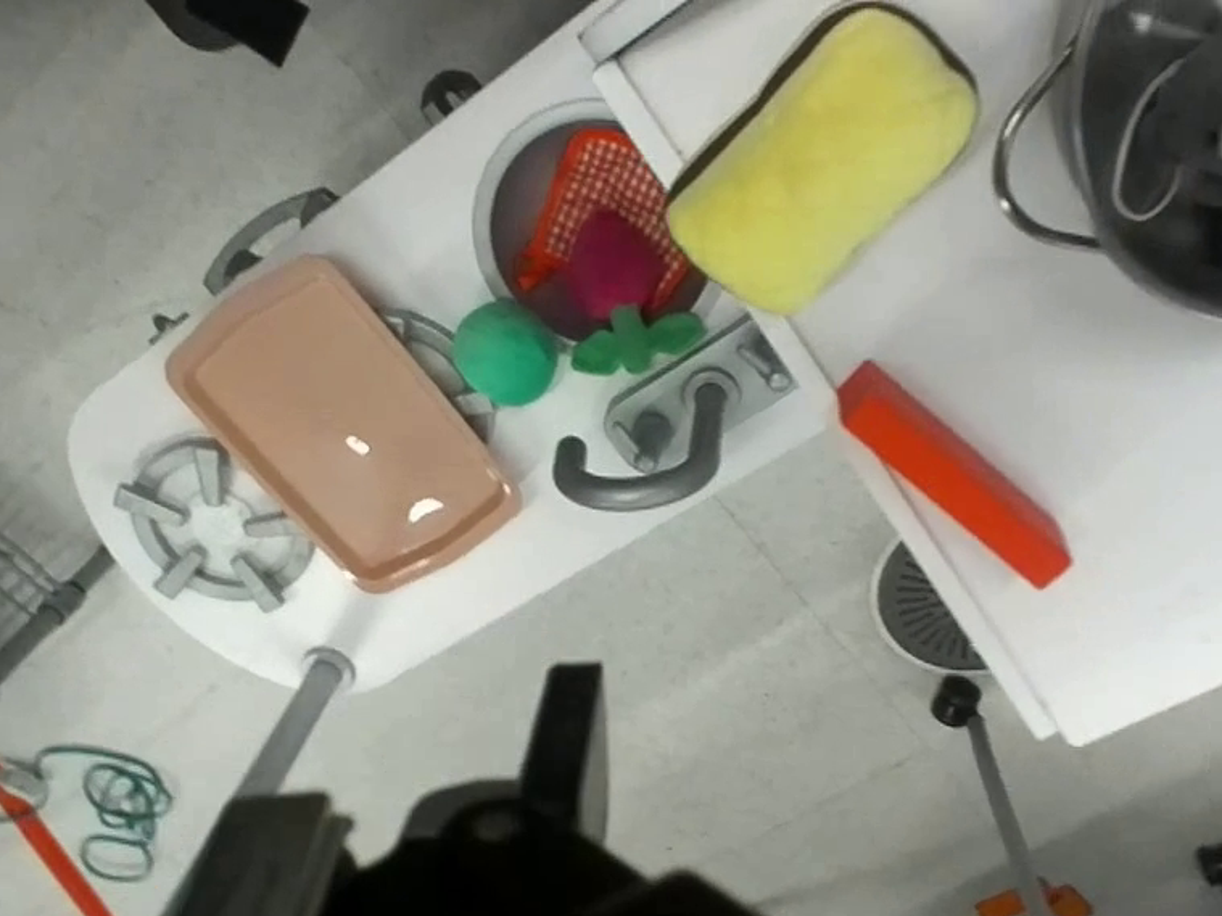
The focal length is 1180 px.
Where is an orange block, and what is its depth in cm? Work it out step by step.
Pixel: (889, 420)
Edge pixels: (844, 382), (1063, 572)
Size in pixels = √((1063 - 844)² + (572 - 382)²) = 290 px
True size ≈ 9.3 cm
Distance = focal length · true size / size in pixels = 1180 · 9.3 / 290 = 37.8 cm
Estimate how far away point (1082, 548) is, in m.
0.41
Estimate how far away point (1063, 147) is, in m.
0.29
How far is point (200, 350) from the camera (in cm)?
77.5
